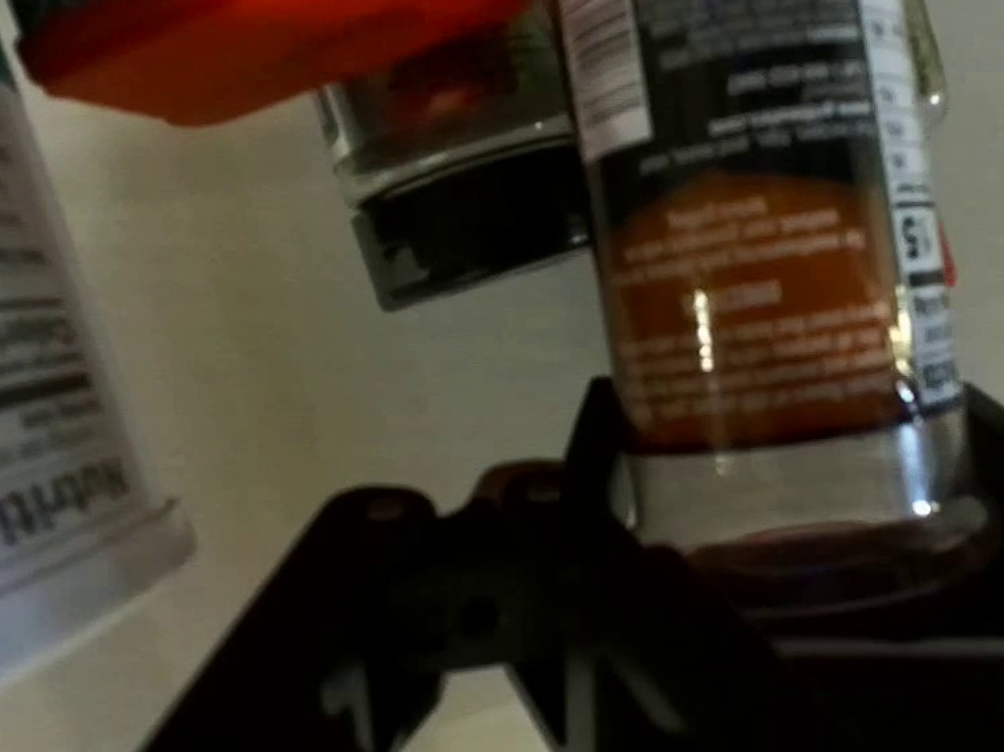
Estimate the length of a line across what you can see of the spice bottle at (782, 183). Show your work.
Actual size ≈ 4.5 cm
Opposite edges: (591, 210), (929, 164)
Size in the image = √((929 - 591)² + (210 - 164)²) = 341 px
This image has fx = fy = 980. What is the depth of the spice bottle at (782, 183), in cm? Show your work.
Distance = focal length × actual size / size in the image = 980 × 4.5 / 341 = 12.9 cm
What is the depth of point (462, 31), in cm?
17.3
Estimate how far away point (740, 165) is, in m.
0.120
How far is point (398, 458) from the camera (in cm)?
38.2
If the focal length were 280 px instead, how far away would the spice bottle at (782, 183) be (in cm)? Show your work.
Distance = focal length × actual size / size in the image = 280 × 4.5 / 341 = 3.7 cm
